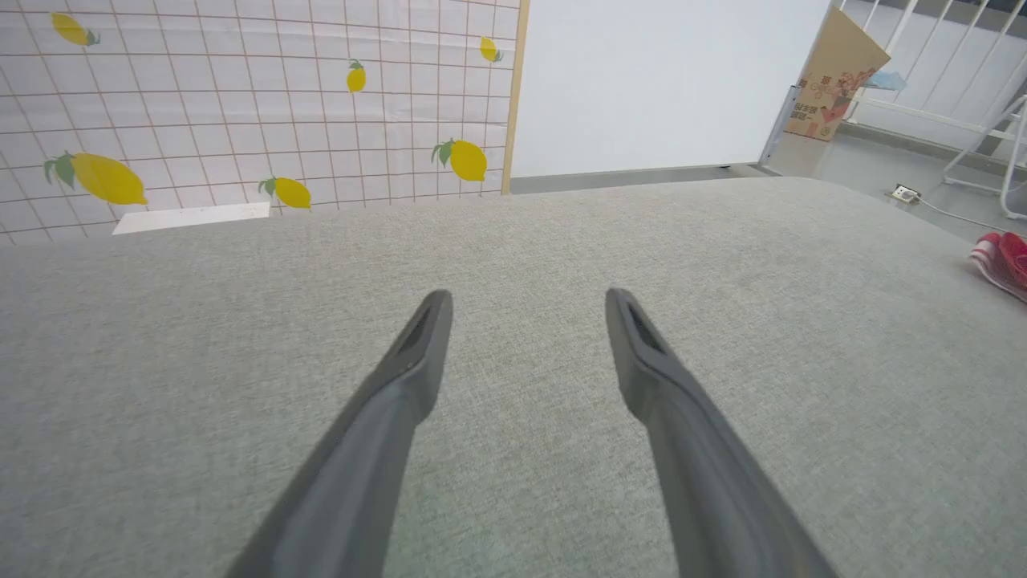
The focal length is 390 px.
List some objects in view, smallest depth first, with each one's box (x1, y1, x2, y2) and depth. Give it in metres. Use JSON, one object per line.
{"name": "white board", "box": [112, 201, 270, 234], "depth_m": 0.615}
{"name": "white board", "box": [511, 0, 830, 177], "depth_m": 1.044}
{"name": "power strip", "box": [888, 184, 920, 205], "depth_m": 1.688}
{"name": "cardboard box", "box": [785, 6, 890, 140], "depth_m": 2.035}
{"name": "blue plastic bag", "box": [863, 71, 907, 91], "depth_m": 2.465}

